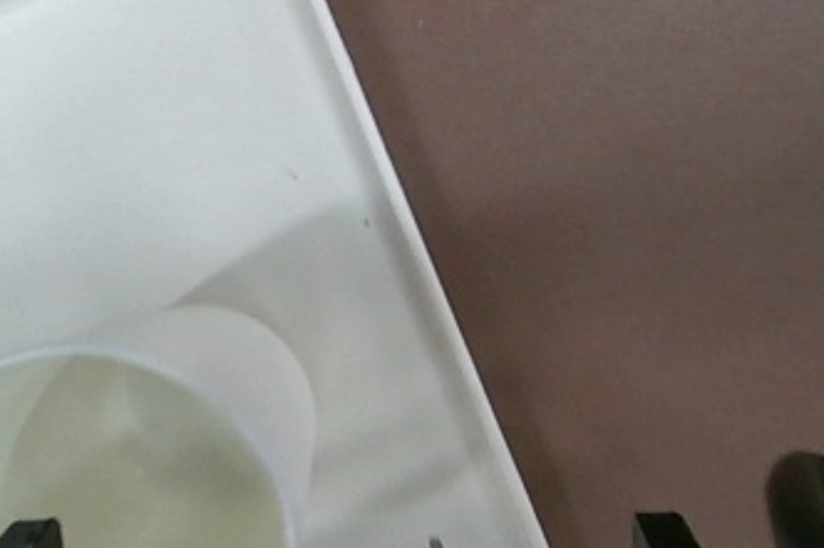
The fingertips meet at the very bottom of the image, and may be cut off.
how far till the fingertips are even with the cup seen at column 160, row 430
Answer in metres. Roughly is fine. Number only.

0.08

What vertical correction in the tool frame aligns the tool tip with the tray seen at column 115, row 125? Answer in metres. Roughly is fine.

0.06 up

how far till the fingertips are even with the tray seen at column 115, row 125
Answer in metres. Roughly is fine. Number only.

0.09

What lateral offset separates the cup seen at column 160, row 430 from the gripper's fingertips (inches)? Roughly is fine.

2 left

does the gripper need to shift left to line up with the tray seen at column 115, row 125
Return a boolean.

True

